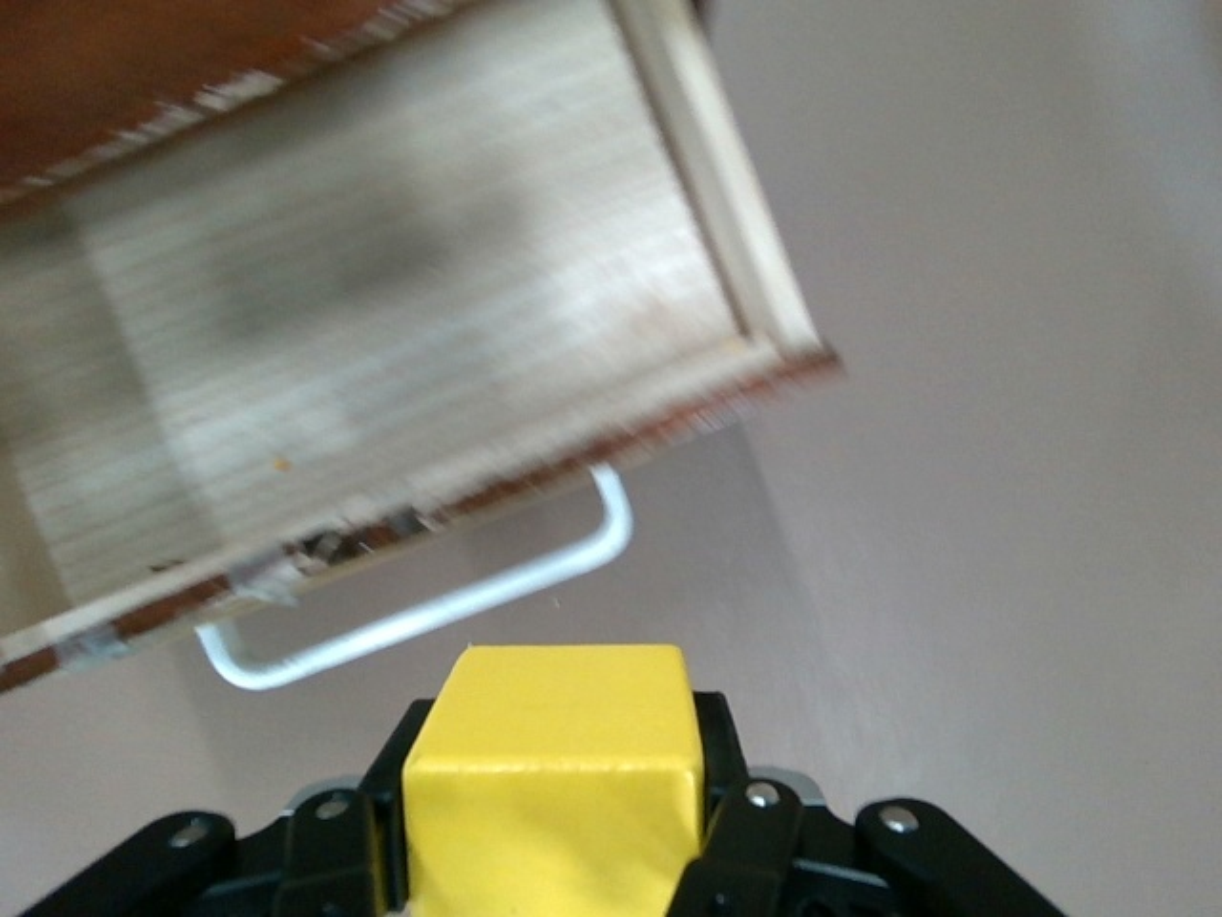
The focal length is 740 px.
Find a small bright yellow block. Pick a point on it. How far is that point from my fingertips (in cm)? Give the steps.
Where the fingertips would meet: pixel (566, 730), depth ≈ 16.4 cm
Small bright yellow block: pixel (554, 772), depth ≈ 12.1 cm
Forward = object depth - fingertip depth = 12.1 - 16.4 = -4.3 cm
Right of the fingertips ≈ 0.1 cm
Down from the fingertips ≈ -0.9 cm
Total distance = sqrt(forward^2 + right^2 + down^2) = sqrt((-4.3)^2 + 0.1^2 + (-0.9)^2) = 4.4 cm
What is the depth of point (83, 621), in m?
0.26
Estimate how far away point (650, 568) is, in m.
0.42
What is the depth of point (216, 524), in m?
0.30
